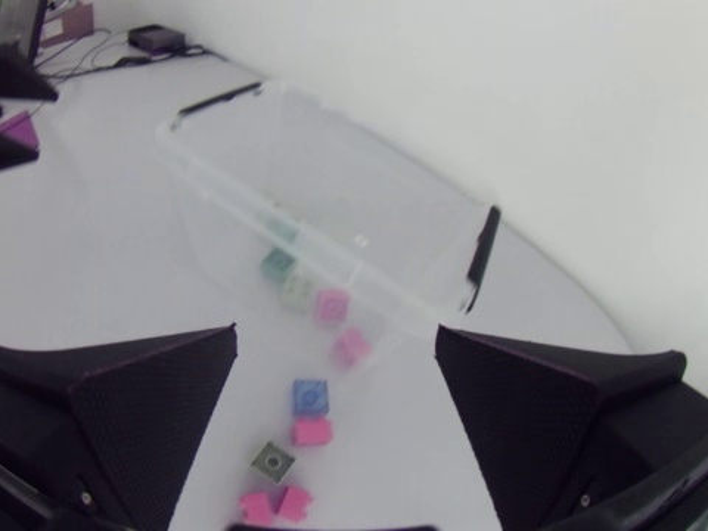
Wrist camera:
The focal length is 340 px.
Input: which of pixel (221,188) and the container seen at (323,199) does the camera see from farther away
Output: container seen at (323,199)
Input: Camera-wise, pixel (105,53) or pixel (348,416), which is closer?
Output: pixel (348,416)
Input: Pixel (542,406) is less than 13 centimetres from camera, true? (Y/N)
Output: Y.
Input: Is it the case that pixel (152,53) is closer to the camera than pixel (241,214)? (Y/N)
Output: N.
Input: Is pixel (620,320) less than 40 centimetres from the camera? (Y/N)
Output: N.
Input: In three-dimensional space, how far apart are pixel (620,320) and the container seen at (323,199) (centimeters)? Round it.
Output: 65
